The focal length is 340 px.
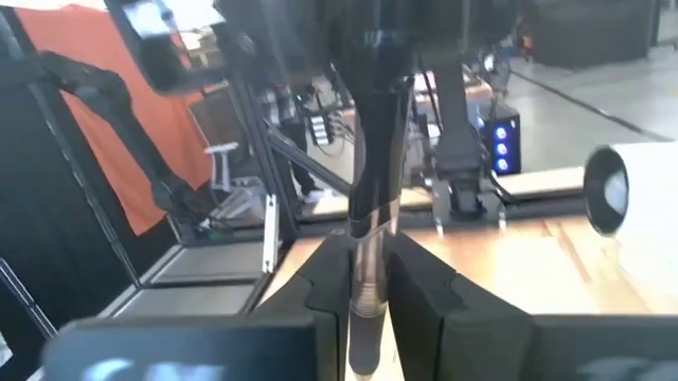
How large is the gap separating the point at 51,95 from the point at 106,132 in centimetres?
31.3

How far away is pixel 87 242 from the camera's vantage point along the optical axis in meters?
1.911

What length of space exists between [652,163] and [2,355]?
2339mm

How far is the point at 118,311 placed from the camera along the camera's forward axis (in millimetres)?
2064

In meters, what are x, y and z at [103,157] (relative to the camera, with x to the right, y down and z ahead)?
(-1.381, -0.194, 1.977)

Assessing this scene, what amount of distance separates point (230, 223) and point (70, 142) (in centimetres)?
162.0

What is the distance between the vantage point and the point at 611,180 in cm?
43.3

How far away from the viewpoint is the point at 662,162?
0.372 m

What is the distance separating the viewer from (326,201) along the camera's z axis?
0.789 metres

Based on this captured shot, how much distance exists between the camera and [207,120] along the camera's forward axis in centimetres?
258.3

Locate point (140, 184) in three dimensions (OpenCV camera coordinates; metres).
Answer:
(-1.294, -0.037, 2.205)

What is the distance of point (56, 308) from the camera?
5.713 feet

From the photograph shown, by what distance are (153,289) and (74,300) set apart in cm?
46.1

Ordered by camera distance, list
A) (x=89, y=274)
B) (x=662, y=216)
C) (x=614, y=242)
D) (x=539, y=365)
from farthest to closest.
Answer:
1. (x=89, y=274)
2. (x=614, y=242)
3. (x=662, y=216)
4. (x=539, y=365)

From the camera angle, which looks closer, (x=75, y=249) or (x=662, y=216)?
(x=662, y=216)

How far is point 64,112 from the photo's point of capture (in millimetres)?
1818

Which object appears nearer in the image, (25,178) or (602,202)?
(602,202)

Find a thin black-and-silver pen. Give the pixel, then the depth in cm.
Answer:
(364, 264), 8.8 cm
